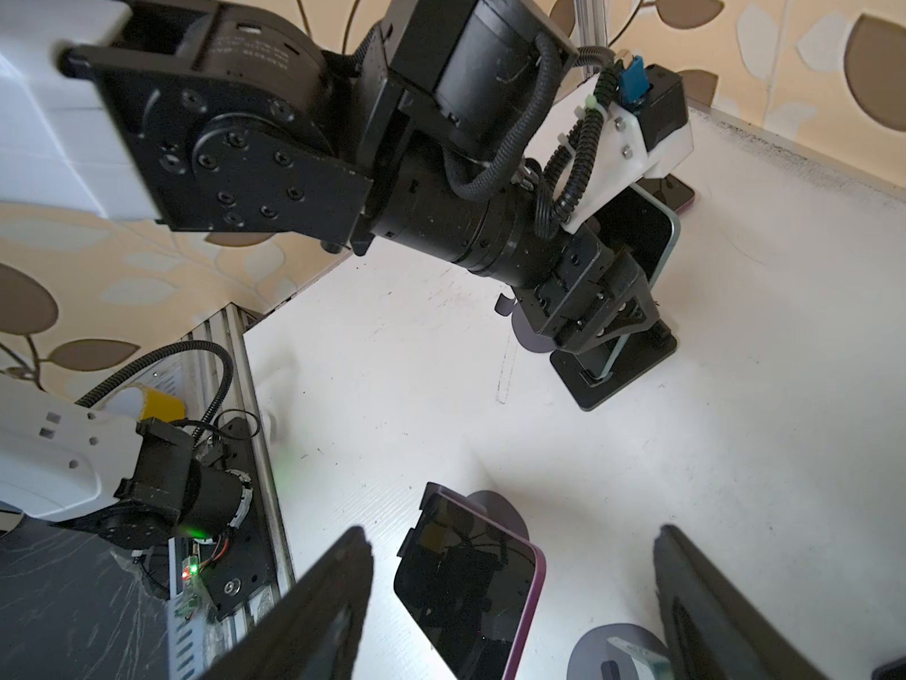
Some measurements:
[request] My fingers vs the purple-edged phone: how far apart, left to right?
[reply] 24 millimeters left.
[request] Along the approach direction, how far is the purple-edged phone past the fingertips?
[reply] 85 millimeters in the pointing direction.
